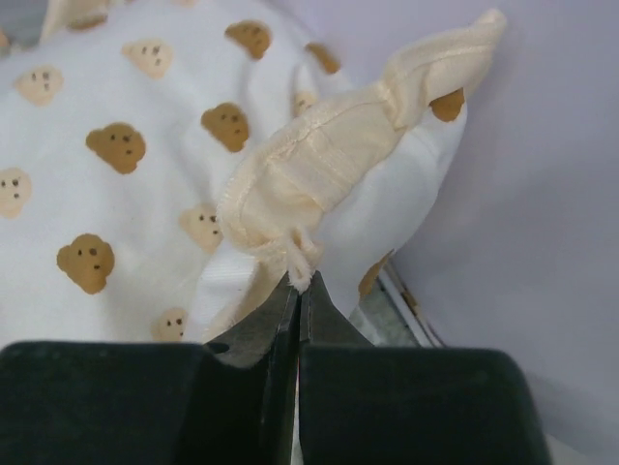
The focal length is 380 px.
[request] Estimate the distance from the camera to the spot at [181, 434]. Measure in centimetres.
[reply] About 3.0 centimetres.
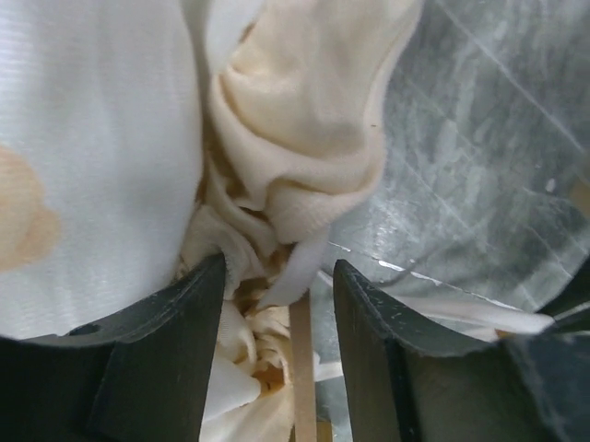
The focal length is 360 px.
[request] Estimate the distance from the camera to the spot at [282, 261]. Measure in centimetres.
[reply] About 14.2 centimetres.
